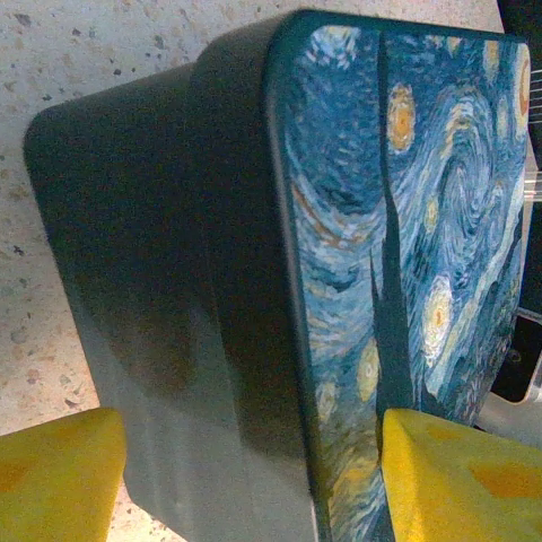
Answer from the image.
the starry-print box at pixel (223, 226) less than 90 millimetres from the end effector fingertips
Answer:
Yep.
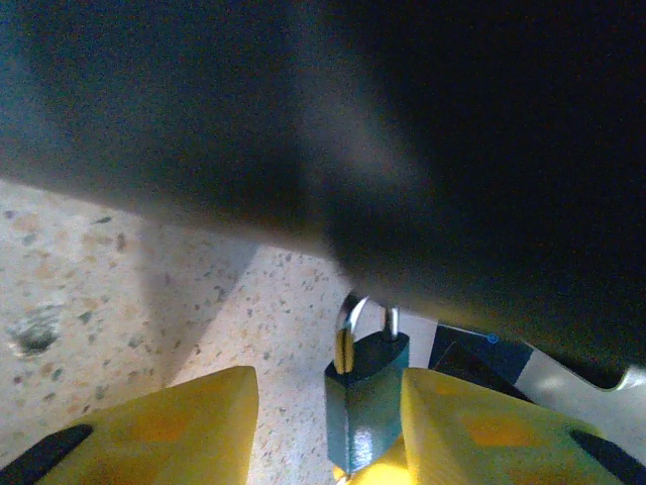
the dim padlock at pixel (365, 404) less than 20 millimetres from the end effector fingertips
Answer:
Yep.
